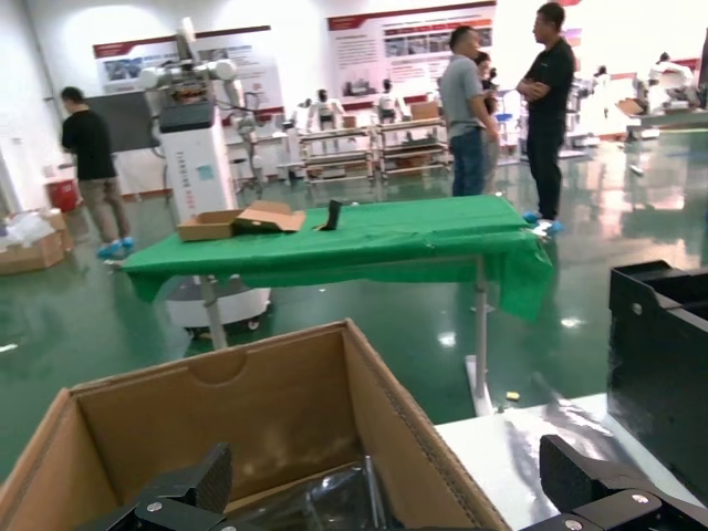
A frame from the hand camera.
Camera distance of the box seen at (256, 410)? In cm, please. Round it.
38 centimetres.
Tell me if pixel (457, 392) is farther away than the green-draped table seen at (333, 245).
Yep.
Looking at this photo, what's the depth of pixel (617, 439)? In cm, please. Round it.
43 centimetres.
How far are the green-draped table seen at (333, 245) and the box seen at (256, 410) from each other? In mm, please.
863 millimetres.
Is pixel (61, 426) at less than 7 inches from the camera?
Nope.
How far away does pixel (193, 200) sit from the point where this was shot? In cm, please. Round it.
226 centimetres.
